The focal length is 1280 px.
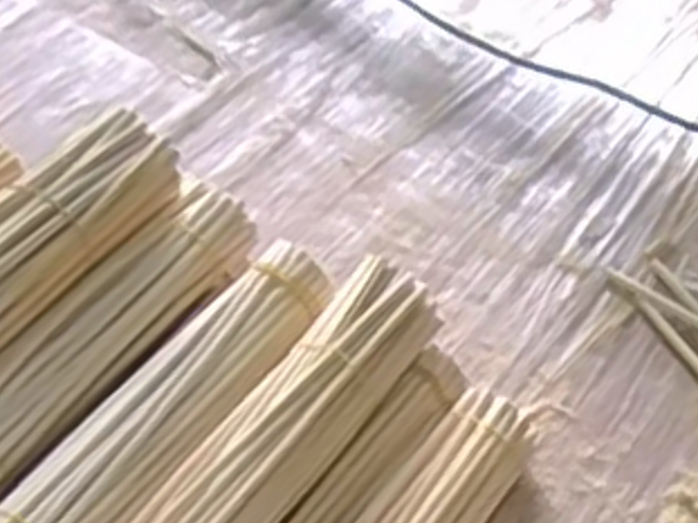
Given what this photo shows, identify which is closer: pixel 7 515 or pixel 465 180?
pixel 7 515

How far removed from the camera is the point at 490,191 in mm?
977

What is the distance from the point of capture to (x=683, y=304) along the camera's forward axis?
88.6 cm

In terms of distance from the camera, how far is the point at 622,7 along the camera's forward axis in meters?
1.08

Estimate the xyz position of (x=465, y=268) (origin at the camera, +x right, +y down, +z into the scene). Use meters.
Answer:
(0.086, 0.005, 0.940)

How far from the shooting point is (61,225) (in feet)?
2.72

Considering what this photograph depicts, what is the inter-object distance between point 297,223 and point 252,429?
27.4 cm

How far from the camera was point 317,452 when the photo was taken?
75.8 centimetres

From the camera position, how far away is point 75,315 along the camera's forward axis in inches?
32.83

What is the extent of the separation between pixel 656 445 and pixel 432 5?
18.49 inches

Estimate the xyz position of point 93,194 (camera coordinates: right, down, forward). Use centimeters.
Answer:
(-15.7, -4.0, 83.9)

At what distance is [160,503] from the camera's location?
2.463 feet

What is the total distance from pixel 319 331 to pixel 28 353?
0.18 m

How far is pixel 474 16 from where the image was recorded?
110.2 cm

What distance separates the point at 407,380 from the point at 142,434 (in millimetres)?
165

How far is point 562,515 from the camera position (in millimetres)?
789

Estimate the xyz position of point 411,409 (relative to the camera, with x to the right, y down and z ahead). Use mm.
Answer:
(40, 94, 807)

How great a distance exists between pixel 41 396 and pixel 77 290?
7.3cm

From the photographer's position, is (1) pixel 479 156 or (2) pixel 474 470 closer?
(2) pixel 474 470

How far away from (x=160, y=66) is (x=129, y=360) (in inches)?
14.61
